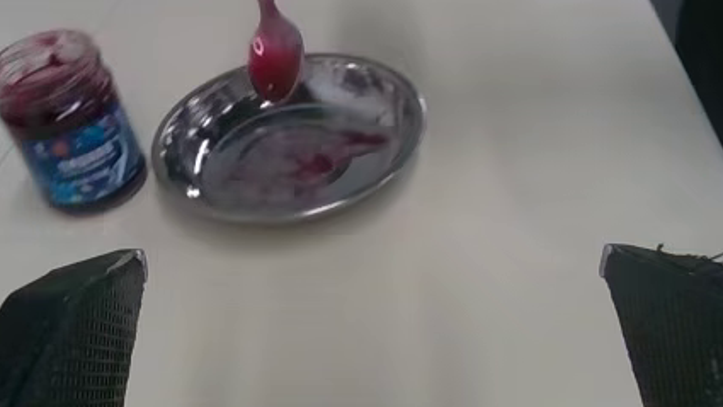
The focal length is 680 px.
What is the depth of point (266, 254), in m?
0.31
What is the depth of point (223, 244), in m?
0.32
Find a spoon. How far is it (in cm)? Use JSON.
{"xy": [274, 63], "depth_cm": 33.0}
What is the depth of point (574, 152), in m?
0.33
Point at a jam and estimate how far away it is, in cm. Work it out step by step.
Location: (51, 84)
Opposite edges: (26, 38), (110, 205)
Size in pixels = √((110 - 26)² + (205 - 38)²) = 187 px
Physical size ≈ 8.8 cm
Depth = focal length · physical size / size in pixels = 680 · 8.8 / 187 = 32.0 cm
